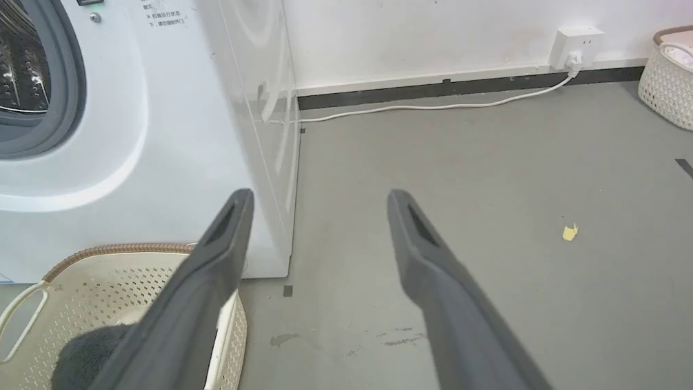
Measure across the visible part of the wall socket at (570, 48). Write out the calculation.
Actual span ≈ 10.7 cm
Edge pixels: (552, 48), (600, 48)
Span in the image = 600 - 552 = 48 px
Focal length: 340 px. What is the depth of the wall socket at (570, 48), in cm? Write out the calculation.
Distance = focal length · actual span / span in the image = 340 · 10.7 / 48 = 75.8 cm
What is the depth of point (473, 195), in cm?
67.4
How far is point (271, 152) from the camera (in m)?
0.502
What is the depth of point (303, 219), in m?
0.687
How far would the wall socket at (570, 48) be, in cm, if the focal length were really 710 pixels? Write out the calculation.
Distance = focal length · actual span / span in the image = 710 · 10.7 / 48 = 158.3 cm
